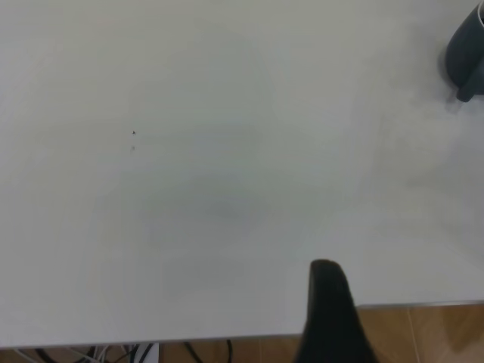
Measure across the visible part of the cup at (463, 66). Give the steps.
Actual size ≈ 9.2 cm
Endpoints: (463, 21), (463, 101)
Apparent size = 101 − 21 = 80 px
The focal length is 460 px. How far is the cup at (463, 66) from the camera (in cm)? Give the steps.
Distance = focal length × actual size / apparent size = 460 × 9.2 / 80 = 52.9 cm
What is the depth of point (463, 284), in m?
0.477
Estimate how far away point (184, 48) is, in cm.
57.9
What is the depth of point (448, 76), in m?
0.577
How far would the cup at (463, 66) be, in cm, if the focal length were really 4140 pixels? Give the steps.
Distance = focal length × actual size / apparent size = 4140 × 9.2 / 80 = 476.1 cm
